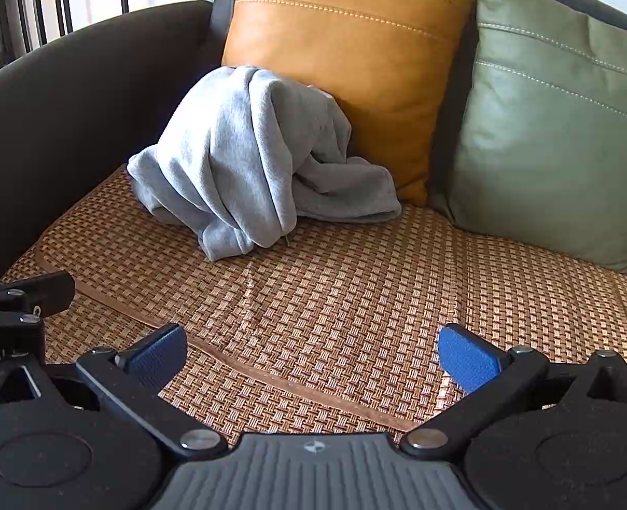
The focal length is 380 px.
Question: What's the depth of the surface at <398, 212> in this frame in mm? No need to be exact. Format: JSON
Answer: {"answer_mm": 549}

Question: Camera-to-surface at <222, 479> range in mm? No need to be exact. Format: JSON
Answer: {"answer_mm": 49}

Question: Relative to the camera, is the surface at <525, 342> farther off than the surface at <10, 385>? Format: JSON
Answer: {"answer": true}

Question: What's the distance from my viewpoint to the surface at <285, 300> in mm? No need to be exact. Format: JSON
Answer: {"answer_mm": 450}

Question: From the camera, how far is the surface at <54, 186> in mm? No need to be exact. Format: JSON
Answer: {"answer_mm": 513}

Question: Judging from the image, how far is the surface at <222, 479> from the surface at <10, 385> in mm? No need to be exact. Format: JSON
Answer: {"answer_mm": 57}

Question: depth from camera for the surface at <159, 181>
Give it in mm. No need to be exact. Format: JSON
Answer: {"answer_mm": 436}

